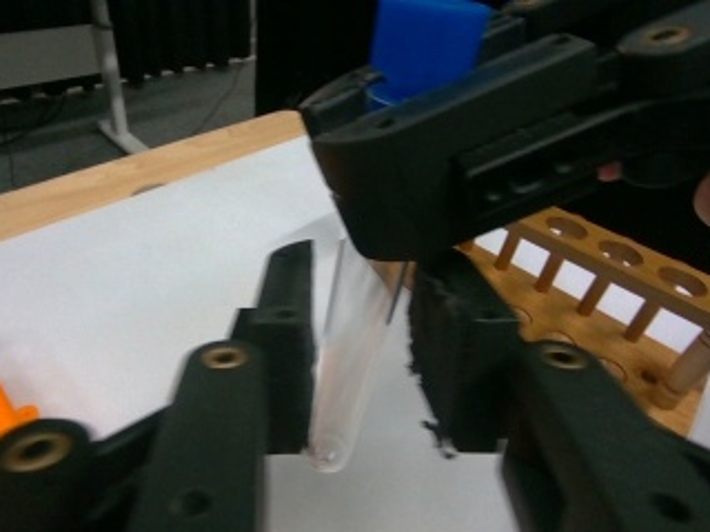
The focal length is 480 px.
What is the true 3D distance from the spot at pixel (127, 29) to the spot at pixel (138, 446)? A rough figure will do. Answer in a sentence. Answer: Measured point to point, the spot at pixel (127, 29) and the spot at pixel (138, 446) are 90 inches apart.
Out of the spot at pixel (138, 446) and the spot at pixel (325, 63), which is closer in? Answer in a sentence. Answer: Measured from the camera, the closer of the spot at pixel (138, 446) and the spot at pixel (325, 63) is the spot at pixel (138, 446).
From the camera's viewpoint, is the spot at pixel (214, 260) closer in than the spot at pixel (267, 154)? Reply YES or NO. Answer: YES
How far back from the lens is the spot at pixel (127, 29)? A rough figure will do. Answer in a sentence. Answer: In camera coordinates, the spot at pixel (127, 29) has a depth of 76 inches.
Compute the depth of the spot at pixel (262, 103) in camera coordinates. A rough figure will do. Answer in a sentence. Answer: The camera sees the spot at pixel (262, 103) at a depth of 60 inches.
